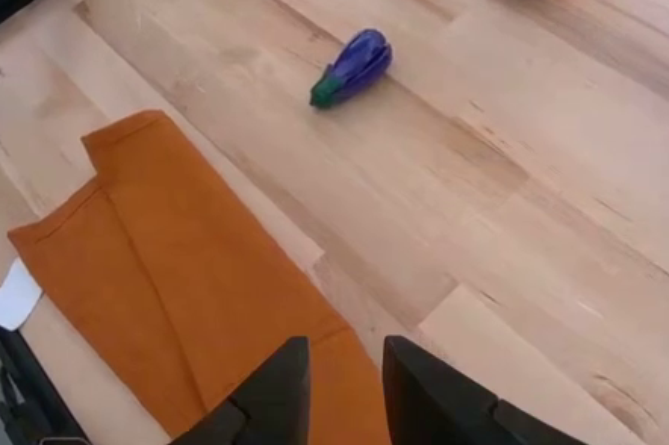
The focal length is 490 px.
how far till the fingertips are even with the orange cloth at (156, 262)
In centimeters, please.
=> 23.3
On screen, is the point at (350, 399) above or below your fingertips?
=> below
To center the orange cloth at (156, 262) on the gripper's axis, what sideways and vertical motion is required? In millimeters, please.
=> 119 left, 61 down
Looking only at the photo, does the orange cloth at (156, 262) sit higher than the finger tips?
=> yes
